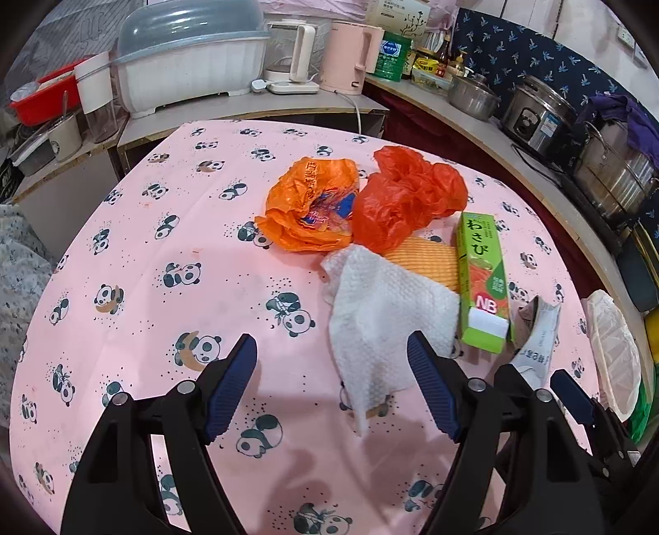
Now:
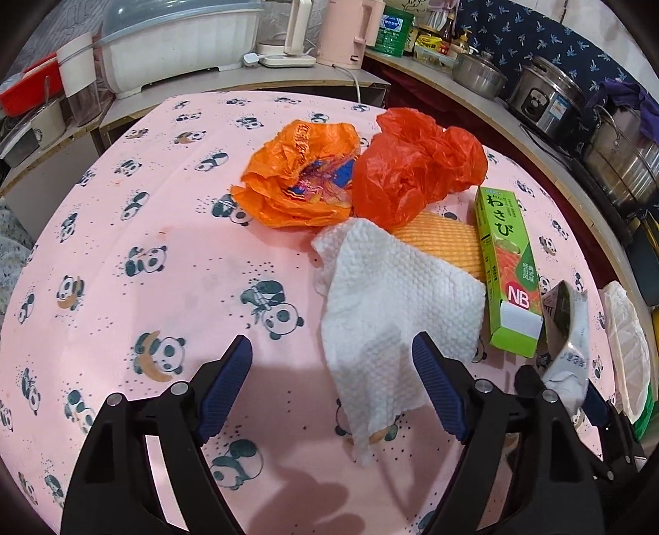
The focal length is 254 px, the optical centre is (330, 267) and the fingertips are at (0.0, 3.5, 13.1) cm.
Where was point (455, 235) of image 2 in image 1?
[437, 255]
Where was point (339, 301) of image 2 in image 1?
[342, 308]
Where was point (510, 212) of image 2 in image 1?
[488, 234]
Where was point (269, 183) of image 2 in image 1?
[288, 216]
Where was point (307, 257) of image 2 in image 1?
[317, 274]
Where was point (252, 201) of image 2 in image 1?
[273, 230]
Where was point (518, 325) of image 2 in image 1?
[485, 326]
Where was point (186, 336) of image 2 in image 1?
[221, 335]
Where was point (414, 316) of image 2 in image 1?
[400, 320]
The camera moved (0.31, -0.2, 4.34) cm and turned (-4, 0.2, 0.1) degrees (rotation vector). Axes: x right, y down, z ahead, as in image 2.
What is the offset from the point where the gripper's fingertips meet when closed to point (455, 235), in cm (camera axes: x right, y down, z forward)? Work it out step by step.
In image 1: (437, 255)
Lens distortion: too large to triangulate
Estimated depth ≈ 17.3 cm
Right of the camera ≈ 9.4 cm
Down from the camera ≈ -2.4 cm
Offset = (right, down, depth) − fingertips = (9.4, -2.4, 17.3) − (0.0, 3.5, 13.1) = (9.4, -5.9, 4.2) cm
Between the fingers? no
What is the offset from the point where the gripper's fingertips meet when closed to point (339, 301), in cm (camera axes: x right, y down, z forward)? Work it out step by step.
In image 1: (342, 308)
Lens distortion: small
Corrected for the turn = (342, 308) rotated by (4, -0.2, -0.1) degrees = (341, 290)
Parallax in y = 290 − 301 = -11 px
Pixels from centre = 290 − 267 = 23 px
Depth = (focal length × move down − pixels from centre × move ahead) ÷ parallax = (254 × (-0.2) − 23 × 4.34) ÷ (-11) = (-50.8 − 99.82) ÷ (-11) = -150.62 ÷ (-11) = 13.7 cm
Right of the camera = (x − centre x) × depth ÷ focal length = (339 − 330) × 13.7 ÷ 254 = 0.5 cm
Down from the camera = (y − centre y) × depth ÷ focal length = (301 − 267) × 13.7 ÷ 254 = 1.8 cm
Offset = (right, down, depth) − fingertips = (0.5, 1.8, 13.7) − (0.0, 3.5, 13.1) = (0.5, -1.7, 0.6) cm
Between the fingers? maybe
